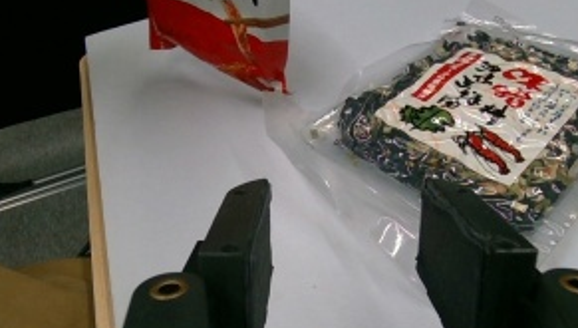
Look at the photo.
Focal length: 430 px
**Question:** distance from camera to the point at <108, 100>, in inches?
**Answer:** Around 15.1 inches.

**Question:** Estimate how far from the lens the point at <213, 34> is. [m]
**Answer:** Around 0.317 meters.

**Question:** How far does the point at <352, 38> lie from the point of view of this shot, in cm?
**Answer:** Around 40.1 centimeters.

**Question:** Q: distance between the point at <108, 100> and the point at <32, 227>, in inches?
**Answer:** Around 39.8 inches.

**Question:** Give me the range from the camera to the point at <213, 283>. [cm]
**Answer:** Around 7.3 centimeters.

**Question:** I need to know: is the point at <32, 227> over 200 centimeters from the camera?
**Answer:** No.

